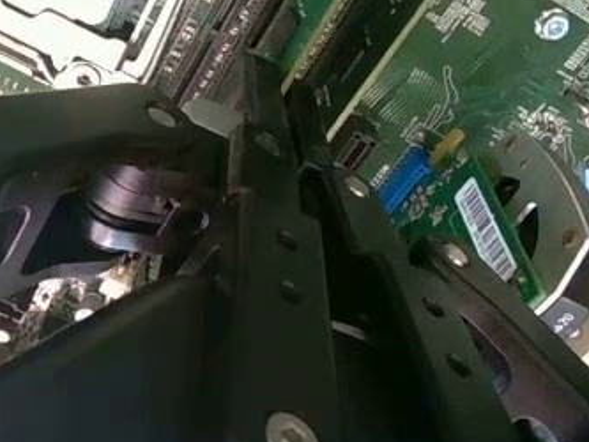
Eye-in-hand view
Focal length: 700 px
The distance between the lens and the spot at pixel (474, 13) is 18cm.
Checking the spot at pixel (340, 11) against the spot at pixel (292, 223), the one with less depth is the spot at pixel (292, 223).
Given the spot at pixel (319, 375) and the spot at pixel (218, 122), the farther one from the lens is the spot at pixel (218, 122).
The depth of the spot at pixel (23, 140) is 9cm.
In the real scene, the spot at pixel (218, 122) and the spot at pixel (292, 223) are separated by 4cm, point to point.
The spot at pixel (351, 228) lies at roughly 12cm from the camera.
